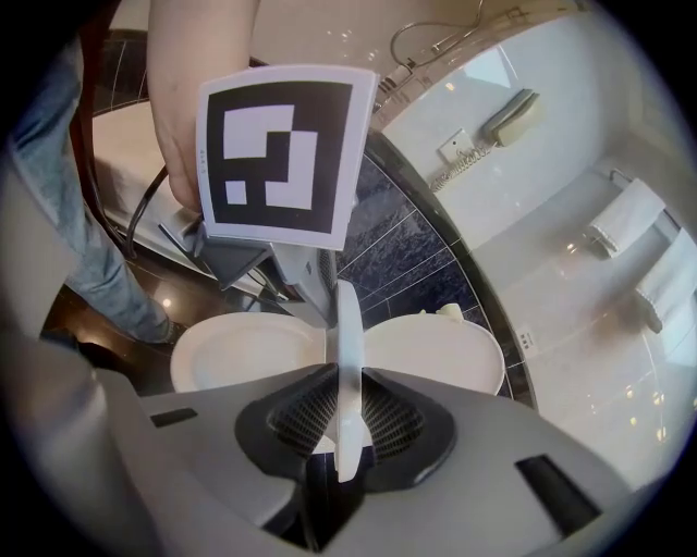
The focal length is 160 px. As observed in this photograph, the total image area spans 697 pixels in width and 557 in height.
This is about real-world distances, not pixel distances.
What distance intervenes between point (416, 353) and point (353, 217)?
0.439m

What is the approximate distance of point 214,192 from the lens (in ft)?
0.208

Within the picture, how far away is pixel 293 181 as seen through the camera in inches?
2.61

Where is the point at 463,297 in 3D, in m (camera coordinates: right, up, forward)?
(0.442, -0.048, 0.562)

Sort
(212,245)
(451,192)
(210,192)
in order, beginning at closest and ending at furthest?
(210,192)
(212,245)
(451,192)

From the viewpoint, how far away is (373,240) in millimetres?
560

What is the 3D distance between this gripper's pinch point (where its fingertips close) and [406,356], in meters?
0.396

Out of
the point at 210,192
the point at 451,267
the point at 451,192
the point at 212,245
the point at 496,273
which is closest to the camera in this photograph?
the point at 210,192

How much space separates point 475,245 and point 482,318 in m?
0.297

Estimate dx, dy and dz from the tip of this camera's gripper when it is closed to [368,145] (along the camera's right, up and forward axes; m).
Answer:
(0.053, 0.381, 0.210)

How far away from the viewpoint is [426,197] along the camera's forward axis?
42.3cm

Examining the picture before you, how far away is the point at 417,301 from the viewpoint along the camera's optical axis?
2.382ft

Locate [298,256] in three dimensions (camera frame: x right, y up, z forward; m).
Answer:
(-0.035, 0.020, 0.111)

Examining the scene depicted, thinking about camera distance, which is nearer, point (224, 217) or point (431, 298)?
point (224, 217)

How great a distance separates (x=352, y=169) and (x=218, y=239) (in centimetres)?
8.8

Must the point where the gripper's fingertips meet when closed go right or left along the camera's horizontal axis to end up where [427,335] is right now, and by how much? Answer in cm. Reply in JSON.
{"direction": "right", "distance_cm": 22.4}

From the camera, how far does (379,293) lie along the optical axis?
32.69 inches

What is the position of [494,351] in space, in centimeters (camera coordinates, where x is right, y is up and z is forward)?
(34.0, -15.6, 29.3)

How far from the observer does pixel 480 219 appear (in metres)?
0.468

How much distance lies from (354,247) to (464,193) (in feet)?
1.325

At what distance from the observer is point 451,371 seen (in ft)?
1.125

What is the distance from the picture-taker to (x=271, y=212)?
0.075 metres

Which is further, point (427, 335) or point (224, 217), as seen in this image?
point (427, 335)

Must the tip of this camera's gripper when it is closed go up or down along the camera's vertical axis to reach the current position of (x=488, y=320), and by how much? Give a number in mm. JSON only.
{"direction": "down", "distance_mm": 68}

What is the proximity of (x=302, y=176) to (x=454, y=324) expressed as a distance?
46.3cm

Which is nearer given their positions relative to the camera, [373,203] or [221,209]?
[221,209]

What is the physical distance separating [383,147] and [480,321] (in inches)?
24.16
